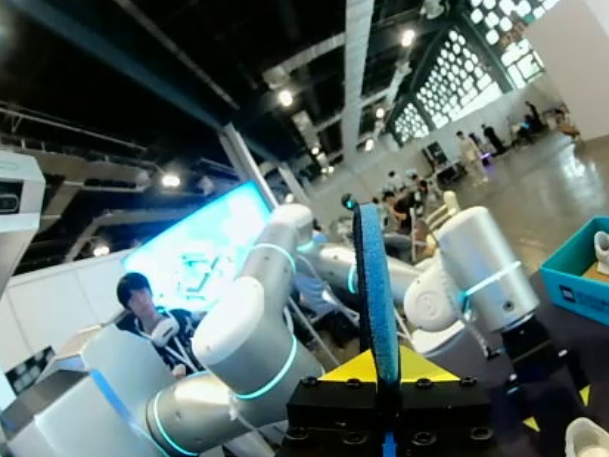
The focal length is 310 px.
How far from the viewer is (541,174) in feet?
13.97

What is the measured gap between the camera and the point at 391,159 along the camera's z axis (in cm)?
719.6

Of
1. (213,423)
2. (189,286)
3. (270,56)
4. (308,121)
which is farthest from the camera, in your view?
(308,121)

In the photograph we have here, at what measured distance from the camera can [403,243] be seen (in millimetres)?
3682

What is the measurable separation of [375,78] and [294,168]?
10.411 feet

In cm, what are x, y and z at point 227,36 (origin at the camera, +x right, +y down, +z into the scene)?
(-151.8, -317.0, 444.5)

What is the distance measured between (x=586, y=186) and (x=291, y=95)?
5968mm

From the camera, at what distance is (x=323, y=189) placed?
293.05 inches

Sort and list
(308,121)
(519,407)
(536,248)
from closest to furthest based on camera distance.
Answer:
(519,407), (536,248), (308,121)

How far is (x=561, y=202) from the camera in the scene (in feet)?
9.46

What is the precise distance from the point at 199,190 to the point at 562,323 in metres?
7.32

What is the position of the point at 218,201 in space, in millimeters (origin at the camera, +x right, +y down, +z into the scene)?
(-556, -171, 1941)

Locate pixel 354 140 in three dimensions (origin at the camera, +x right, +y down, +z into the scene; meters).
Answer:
(1.190, -2.201, 7.497)

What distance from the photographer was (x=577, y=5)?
2575 mm

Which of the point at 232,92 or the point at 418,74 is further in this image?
the point at 418,74

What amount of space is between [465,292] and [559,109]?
7.51 m

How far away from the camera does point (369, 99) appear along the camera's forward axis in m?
7.45

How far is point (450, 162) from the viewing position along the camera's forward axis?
6904mm

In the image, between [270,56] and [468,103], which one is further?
[468,103]

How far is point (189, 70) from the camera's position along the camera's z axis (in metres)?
4.71

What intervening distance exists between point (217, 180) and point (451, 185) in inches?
224.28

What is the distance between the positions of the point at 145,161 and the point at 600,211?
7624 mm

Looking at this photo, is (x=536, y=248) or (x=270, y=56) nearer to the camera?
(x=536, y=248)
